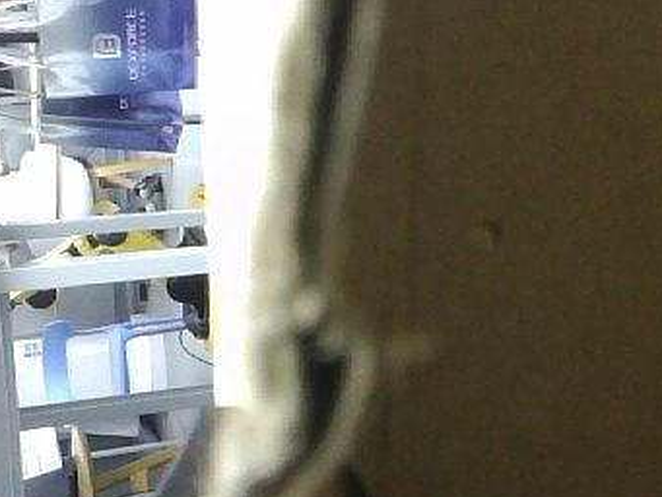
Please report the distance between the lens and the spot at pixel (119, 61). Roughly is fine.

207 centimetres.

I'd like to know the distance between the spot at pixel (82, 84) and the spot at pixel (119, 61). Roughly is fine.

10 centimetres.

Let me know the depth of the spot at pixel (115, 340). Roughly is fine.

342 centimetres.

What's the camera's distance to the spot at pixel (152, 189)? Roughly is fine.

410 centimetres.

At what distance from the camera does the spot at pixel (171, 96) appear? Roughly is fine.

221 centimetres.

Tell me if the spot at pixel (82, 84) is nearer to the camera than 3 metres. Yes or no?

Yes.

